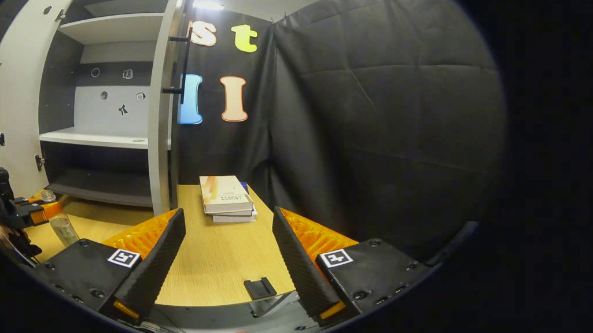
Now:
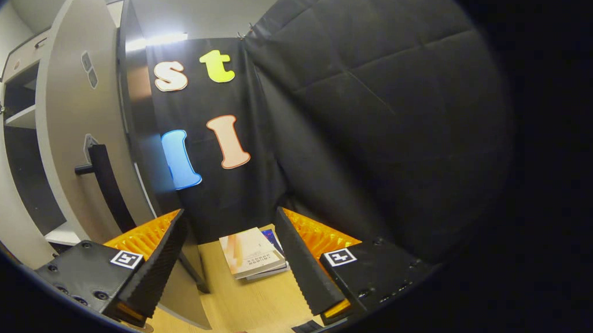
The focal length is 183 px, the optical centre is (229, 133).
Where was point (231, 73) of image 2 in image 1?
[253, 47]
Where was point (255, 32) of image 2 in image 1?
[286, 21]
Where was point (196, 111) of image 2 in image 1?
[215, 66]
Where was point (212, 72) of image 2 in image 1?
[238, 41]
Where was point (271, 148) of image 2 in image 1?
[266, 117]
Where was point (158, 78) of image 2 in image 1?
[193, 31]
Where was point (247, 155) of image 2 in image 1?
[245, 115]
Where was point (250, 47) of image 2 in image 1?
[278, 32]
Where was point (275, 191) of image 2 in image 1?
[258, 155]
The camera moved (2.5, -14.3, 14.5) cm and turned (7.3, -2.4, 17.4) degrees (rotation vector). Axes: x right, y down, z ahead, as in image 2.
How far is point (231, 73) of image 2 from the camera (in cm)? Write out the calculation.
Same point in image 1: (253, 47)
Lens distortion: too large to triangulate
Estimated depth ≈ 108.6 cm
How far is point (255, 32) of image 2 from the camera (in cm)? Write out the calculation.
Same point in image 1: (286, 21)
Lens distortion: too large to triangulate
Estimated depth ≈ 100.9 cm
